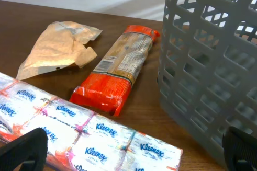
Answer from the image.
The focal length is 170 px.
In the comparison of the tissue pack near <78, 129> and the red packet near <117, 69>, the gripper's nearest is the tissue pack.
